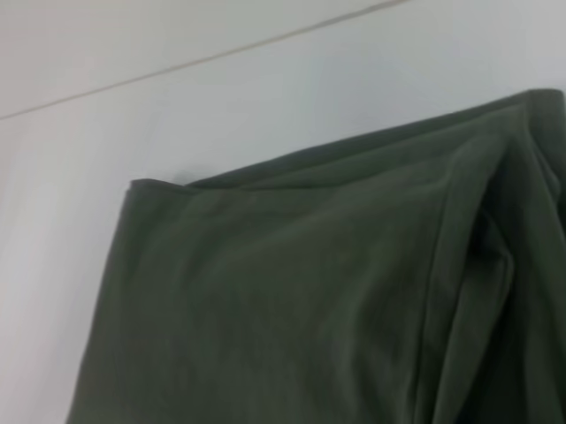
1. Find out if pixel 295,180 is farther than 30 inches from the camera
Yes or no?
No.
2. How much distance lies between the shirt near 292,309 and pixel 478,190, point to point? Roughly is fine. Don't use digits.
Four inches.
3. Could you figure out which of pixel 141,358 and the shirt near 292,309 is farther away?
Pixel 141,358.
